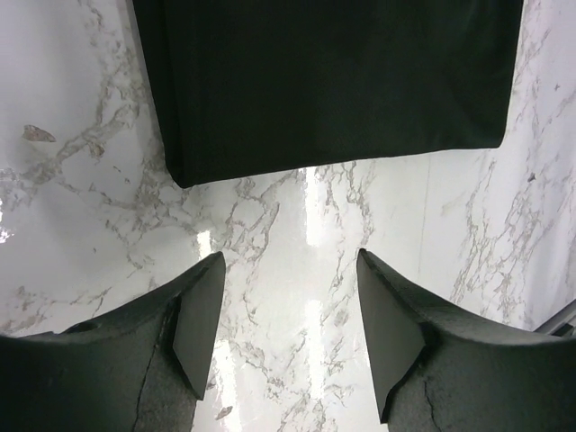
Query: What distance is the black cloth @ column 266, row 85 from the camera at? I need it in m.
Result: Approximately 0.148 m.
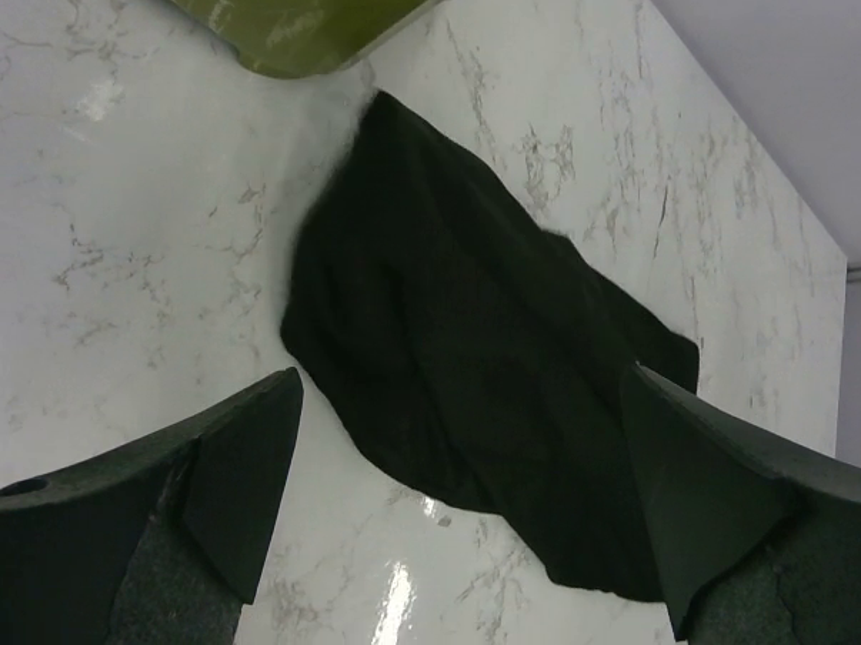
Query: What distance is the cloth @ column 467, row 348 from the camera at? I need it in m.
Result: Approximately 0.380 m.
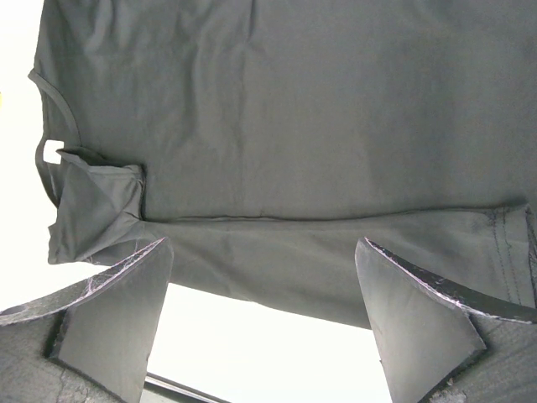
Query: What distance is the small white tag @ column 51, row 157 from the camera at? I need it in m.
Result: Approximately 0.462 m.
